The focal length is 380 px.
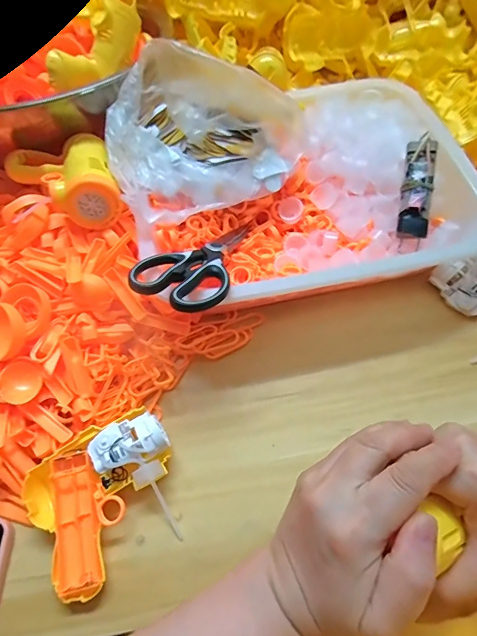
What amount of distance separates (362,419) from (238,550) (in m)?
0.17

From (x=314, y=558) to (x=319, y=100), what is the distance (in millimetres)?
495

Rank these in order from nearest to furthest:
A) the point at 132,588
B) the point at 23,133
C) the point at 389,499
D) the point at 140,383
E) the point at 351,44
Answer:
the point at 389,499 → the point at 132,588 → the point at 140,383 → the point at 23,133 → the point at 351,44

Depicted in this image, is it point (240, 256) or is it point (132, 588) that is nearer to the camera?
point (132, 588)

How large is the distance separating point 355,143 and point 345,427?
1.095 ft

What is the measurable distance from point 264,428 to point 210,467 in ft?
0.22

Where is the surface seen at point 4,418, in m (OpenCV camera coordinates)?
(-0.228, 0.097, 0.369)

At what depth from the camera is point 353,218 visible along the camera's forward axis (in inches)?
17.59

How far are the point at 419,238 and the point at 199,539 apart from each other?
38.1 cm

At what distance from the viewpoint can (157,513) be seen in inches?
14.10

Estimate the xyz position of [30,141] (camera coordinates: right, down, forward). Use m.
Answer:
(-0.256, -0.217, 0.465)

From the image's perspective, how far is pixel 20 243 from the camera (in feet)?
1.40

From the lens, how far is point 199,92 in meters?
0.42

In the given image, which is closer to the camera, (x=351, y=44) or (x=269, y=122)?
(x=269, y=122)

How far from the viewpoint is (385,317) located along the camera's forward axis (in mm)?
436

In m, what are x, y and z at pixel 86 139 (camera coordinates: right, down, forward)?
(-0.180, -0.210, 0.446)

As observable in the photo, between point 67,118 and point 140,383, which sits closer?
point 140,383

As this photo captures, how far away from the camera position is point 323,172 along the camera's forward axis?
475 mm

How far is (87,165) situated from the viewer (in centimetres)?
40.1

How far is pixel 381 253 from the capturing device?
1.371 feet

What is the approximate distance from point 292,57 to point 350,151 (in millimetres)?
232

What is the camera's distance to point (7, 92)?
0.55 metres

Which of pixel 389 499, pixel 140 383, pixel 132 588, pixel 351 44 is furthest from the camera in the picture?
pixel 351 44
